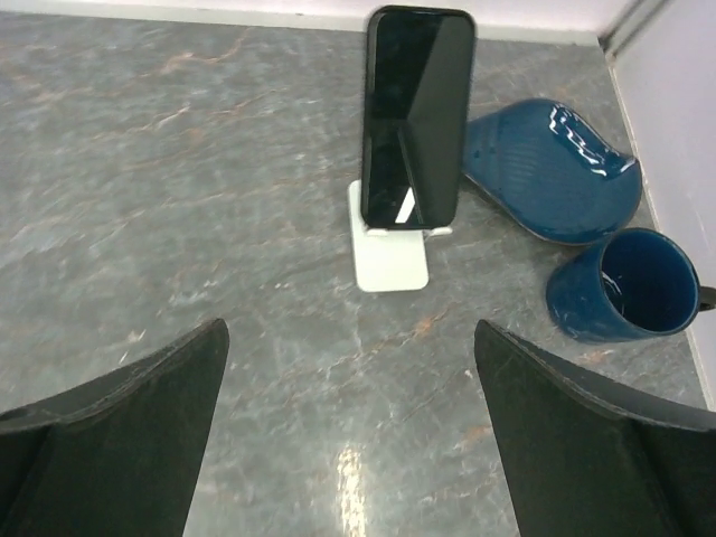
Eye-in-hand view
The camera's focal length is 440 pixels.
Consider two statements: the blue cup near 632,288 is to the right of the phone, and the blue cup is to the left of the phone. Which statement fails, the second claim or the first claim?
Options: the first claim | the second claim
the second claim
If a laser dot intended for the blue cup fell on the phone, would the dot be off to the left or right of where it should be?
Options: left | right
left
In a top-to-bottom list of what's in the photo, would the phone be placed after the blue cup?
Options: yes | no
no
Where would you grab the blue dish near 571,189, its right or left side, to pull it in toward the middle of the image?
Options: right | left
left
